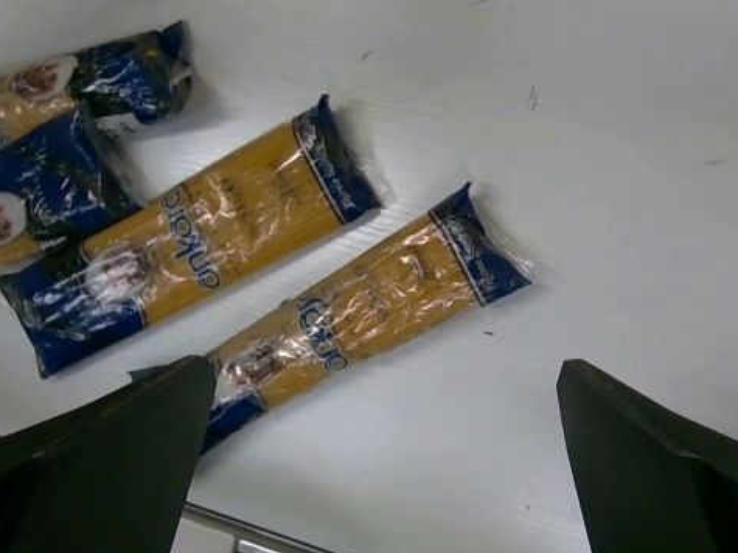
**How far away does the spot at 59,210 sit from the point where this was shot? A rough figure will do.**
45 centimetres

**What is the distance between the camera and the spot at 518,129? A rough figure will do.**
40 centimetres

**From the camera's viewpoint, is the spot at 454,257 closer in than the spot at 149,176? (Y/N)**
Y

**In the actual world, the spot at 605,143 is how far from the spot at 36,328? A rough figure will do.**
42 centimetres

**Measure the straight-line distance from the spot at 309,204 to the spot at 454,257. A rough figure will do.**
10 centimetres

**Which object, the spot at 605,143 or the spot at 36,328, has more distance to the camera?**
the spot at 36,328

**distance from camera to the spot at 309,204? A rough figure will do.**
41 centimetres

